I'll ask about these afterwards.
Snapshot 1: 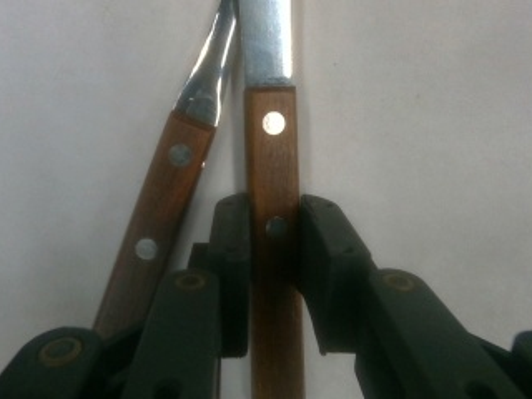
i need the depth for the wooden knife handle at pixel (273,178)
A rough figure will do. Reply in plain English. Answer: In this image, the depth of the wooden knife handle at pixel (273,178) is roughly 8 cm.
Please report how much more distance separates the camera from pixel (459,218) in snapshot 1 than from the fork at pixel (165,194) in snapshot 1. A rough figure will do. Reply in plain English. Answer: Measured from the camera, pixel (459,218) in snapshot 1 sits behind the fork at pixel (165,194) in snapshot 1 by 2 cm.
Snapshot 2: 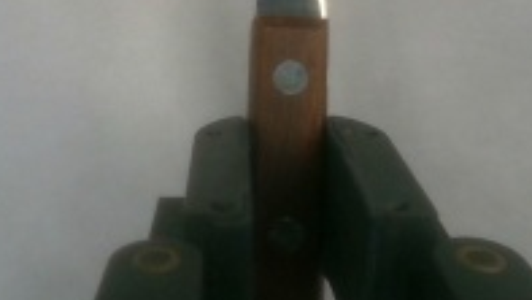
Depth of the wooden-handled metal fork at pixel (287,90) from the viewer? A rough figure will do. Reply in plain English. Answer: The camera is separated from the wooden-handled metal fork at pixel (287,90) by 8 cm.
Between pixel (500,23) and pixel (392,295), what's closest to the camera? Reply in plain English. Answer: Depth-wise, of pixel (500,23) and pixel (392,295), the nearer is pixel (392,295).
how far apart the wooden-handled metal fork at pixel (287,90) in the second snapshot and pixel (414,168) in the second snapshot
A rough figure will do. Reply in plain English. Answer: Measured in 3D, the distance from the wooden-handled metal fork at pixel (287,90) in the second snapshot to pixel (414,168) in the second snapshot is 7 cm.
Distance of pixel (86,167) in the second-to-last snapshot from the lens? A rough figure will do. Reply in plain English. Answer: Along the camera's viewing axis, pixel (86,167) in the second-to-last snapshot is 10 cm out.
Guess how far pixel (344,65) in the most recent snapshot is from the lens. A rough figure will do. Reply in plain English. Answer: The depth of pixel (344,65) in the most recent snapshot is 14 cm.
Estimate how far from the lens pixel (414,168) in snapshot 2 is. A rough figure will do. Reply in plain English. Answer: The range from the camera to pixel (414,168) in snapshot 2 is 14 cm.
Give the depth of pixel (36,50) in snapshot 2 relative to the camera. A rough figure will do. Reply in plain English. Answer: From the lens, pixel (36,50) in snapshot 2 is about 14 cm away.
